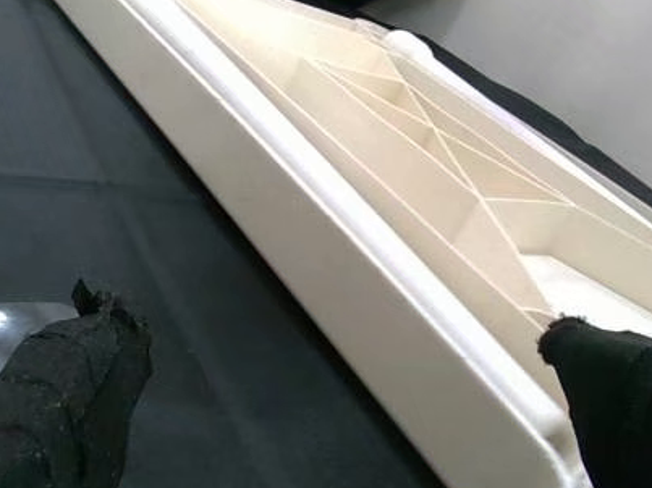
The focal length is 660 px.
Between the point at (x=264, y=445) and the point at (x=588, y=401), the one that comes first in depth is the point at (x=588, y=401).
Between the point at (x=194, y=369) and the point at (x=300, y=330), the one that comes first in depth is the point at (x=194, y=369).
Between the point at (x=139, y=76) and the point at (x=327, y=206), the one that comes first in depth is the point at (x=327, y=206).
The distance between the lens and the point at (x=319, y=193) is 20.2 centimeters.
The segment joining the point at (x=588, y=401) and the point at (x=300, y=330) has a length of 12.4 centimeters.
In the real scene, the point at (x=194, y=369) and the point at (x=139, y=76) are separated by 17.5 centimeters, point to point.
